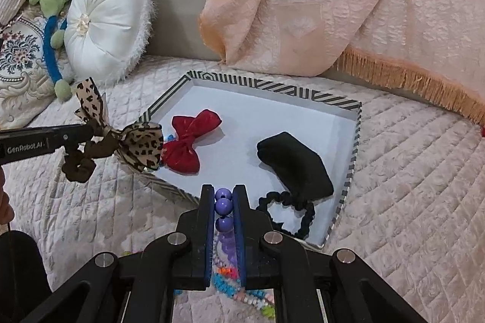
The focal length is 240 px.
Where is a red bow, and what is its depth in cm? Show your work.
Pixel: (188, 141)
Endpoints: (173, 171), (200, 111)
Span in pixels = √((200 − 173)² + (171 − 111)²) = 66 px
Real span ≈ 10.1 cm
Depth = focal length × real span ÷ span in pixels = 240 × 10.1 ÷ 66 = 36.7 cm
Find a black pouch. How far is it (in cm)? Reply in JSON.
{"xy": [296, 165], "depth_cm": 25.7}
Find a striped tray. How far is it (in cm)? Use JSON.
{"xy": [269, 106], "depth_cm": 38.8}
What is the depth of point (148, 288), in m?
0.050
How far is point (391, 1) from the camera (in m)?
0.247
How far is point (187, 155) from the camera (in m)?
0.330
